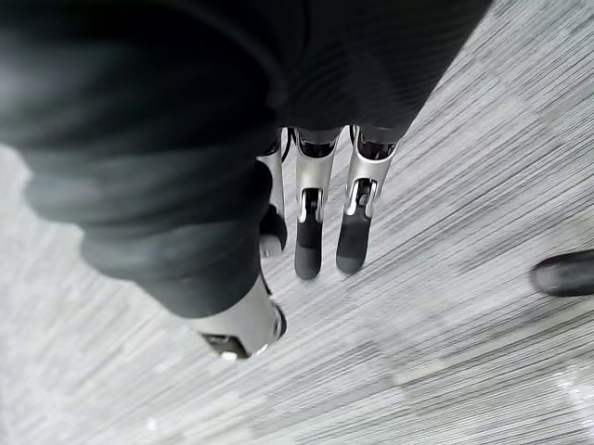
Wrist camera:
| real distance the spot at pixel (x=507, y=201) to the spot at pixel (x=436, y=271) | 6.7 inches |
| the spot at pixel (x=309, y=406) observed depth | 27.4 inches |
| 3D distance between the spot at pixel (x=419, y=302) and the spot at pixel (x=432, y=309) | 0.9 inches |
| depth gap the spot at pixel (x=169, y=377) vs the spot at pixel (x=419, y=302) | 17.8 inches |
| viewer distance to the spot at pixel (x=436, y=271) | 21.7 inches |
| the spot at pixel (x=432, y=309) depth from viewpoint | 21.8 inches |
